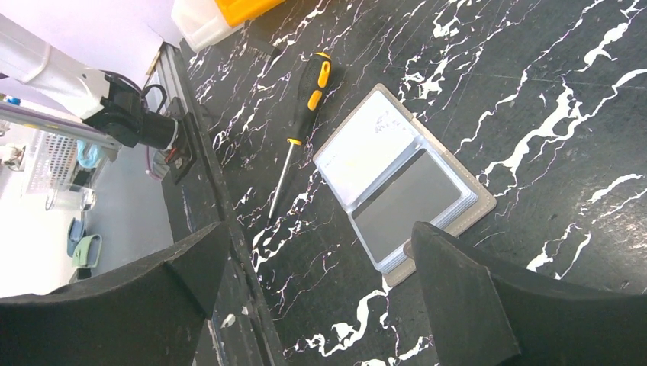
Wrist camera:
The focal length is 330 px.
<question>How much jaw opening does the yellow-black handle require? [millimeters] A rough figure will do.</question>
<answer>26mm</answer>
